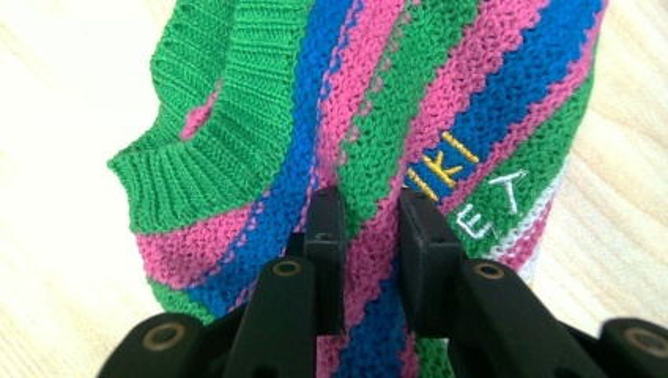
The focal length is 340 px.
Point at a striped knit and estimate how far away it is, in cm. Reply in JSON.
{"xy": [369, 96], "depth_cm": 8.9}
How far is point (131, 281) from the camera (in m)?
0.11
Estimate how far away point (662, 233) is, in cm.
11.6
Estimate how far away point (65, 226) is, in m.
0.11
